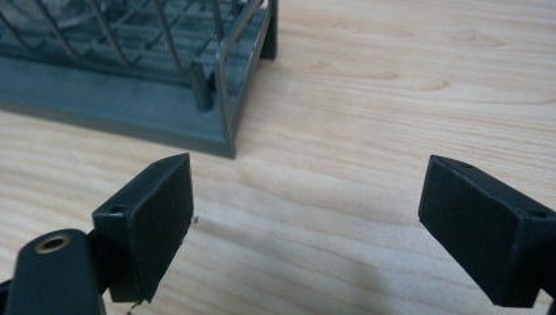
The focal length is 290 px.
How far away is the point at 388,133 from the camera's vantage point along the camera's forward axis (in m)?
0.165

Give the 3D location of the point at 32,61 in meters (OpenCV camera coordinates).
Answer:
(-0.149, -0.058, 0.172)

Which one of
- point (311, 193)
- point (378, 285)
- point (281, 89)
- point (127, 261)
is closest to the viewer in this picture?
point (127, 261)

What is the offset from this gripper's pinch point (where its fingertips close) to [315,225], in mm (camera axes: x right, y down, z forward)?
(9, 25, 19)

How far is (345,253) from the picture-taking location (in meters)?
0.123

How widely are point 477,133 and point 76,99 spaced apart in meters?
0.231

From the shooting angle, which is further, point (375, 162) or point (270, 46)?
point (270, 46)

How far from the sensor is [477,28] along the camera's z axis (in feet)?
0.762

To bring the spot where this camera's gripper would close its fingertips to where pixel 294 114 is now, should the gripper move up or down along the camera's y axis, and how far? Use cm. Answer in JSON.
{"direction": "up", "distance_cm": 3.2}

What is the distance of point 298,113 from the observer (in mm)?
174

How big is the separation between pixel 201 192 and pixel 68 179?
7.1 centimetres

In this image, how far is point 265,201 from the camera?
13.8 centimetres

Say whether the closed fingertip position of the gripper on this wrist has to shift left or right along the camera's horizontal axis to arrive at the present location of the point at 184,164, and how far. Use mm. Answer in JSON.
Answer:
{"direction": "left", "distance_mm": 37}

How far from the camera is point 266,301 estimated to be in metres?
0.112

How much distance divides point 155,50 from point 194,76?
0.050 meters

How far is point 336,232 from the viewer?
12.9cm

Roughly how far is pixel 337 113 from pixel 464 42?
13.3 centimetres

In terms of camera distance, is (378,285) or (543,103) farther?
(543,103)

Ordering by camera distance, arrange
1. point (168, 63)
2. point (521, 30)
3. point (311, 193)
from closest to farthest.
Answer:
1. point (311, 193)
2. point (168, 63)
3. point (521, 30)

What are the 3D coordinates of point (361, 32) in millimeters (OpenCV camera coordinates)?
(67, -101, 229)

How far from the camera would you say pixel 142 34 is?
0.560 feet

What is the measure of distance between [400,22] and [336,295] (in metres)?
0.224

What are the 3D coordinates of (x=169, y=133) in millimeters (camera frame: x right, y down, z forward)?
(-57, -13, 150)

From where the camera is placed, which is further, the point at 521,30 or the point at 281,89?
the point at 521,30

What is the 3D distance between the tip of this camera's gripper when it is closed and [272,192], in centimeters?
3.3

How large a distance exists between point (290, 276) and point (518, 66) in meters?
0.218

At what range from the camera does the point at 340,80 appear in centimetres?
19.2
